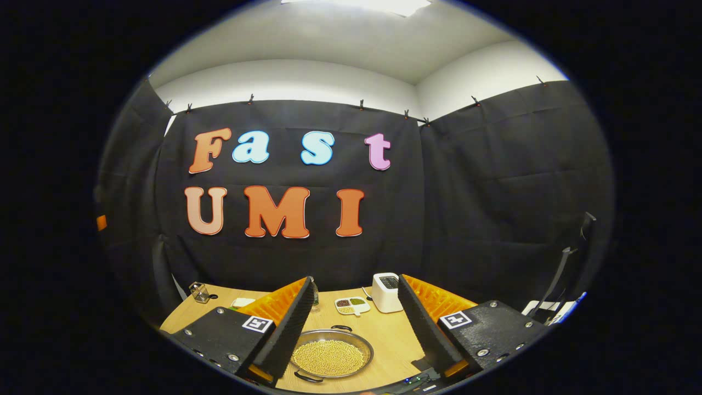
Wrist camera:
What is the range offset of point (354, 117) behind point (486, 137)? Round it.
~13 inches
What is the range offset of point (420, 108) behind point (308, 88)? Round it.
~15 inches
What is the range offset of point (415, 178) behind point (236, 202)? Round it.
~12 inches
